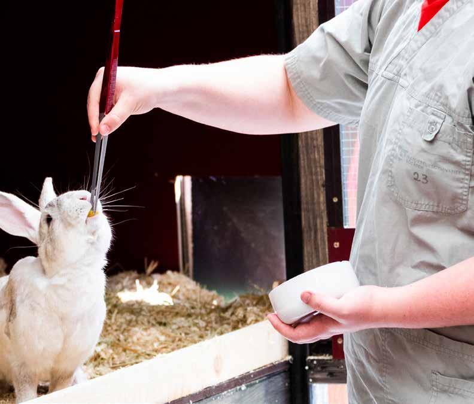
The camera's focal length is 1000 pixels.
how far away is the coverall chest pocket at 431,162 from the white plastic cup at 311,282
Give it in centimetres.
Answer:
23 centimetres
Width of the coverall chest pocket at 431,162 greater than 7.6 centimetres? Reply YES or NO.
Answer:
YES
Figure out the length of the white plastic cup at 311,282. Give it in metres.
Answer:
0.12 metres
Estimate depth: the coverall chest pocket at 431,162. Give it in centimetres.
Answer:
129 centimetres
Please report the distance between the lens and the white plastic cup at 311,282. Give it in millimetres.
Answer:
1355 millimetres
